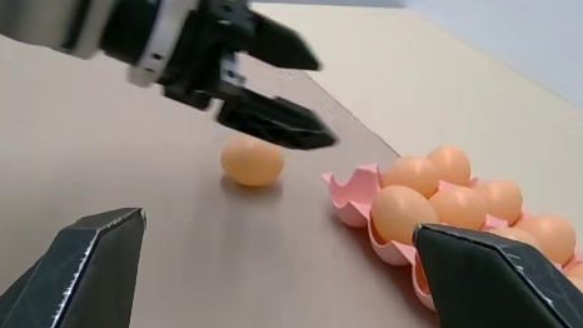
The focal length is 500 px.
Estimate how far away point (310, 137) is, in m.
0.312
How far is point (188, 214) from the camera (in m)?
0.351
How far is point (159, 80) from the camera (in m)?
0.283
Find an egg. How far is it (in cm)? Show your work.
Location: (253, 159)
Edges: (222, 153), (280, 172)
Size in pixels = √((280 − 222)² + (172 − 153)²) = 61 px
True size ≈ 4.7 cm
Distance = focal length × true size / size in pixels = 500 × 4.7 / 61 = 38.5 cm
